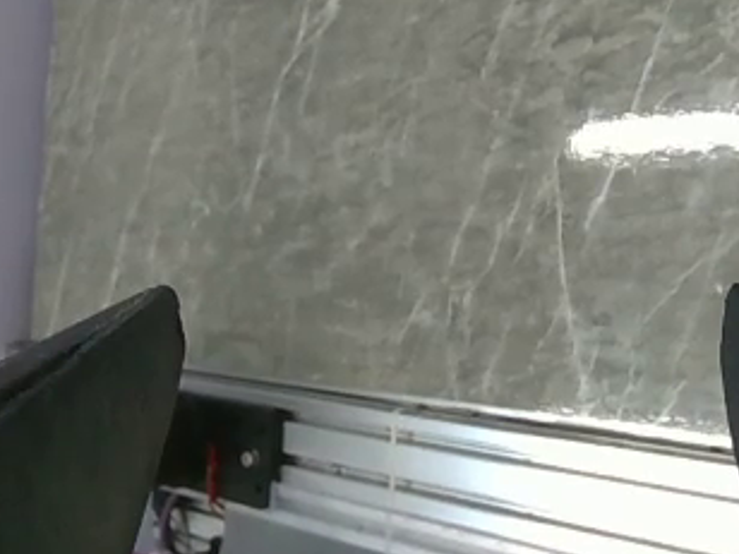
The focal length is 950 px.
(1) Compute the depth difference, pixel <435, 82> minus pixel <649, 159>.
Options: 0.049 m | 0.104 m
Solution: 0.104 m
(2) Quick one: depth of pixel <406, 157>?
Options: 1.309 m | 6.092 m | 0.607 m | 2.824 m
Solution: 0.607 m
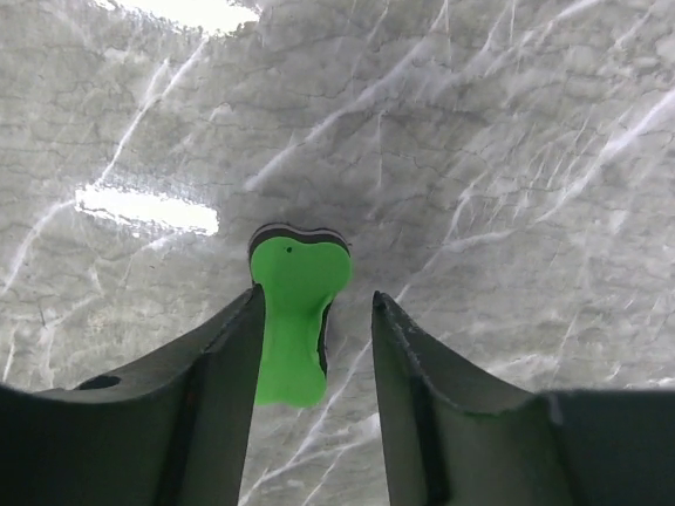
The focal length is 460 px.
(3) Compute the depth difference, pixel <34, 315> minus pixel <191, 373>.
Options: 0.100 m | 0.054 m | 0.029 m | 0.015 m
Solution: 0.100 m
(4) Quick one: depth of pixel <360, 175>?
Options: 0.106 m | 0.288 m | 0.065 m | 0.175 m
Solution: 0.175 m
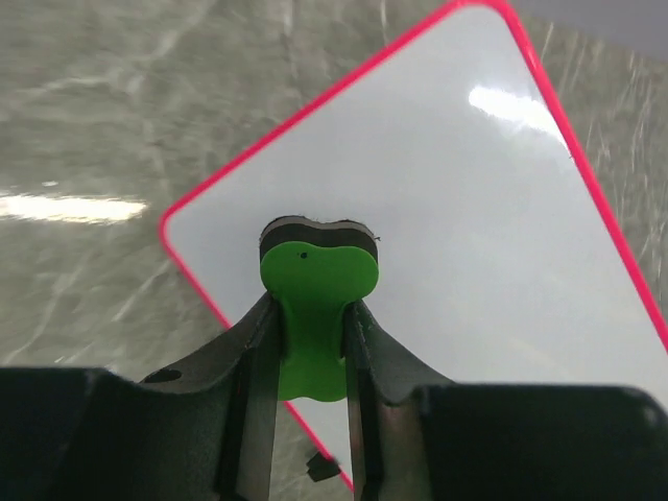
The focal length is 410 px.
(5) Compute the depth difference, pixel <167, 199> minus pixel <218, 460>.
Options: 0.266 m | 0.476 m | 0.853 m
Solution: 0.266 m
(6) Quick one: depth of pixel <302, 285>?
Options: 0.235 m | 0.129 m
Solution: 0.129 m
